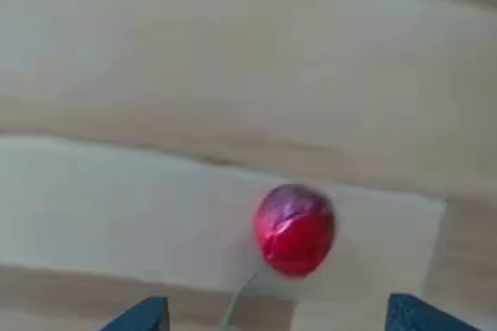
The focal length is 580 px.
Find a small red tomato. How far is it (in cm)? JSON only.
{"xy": [296, 225], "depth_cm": 15.5}
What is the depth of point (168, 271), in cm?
16.4
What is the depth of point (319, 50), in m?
0.155
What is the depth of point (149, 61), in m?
0.150
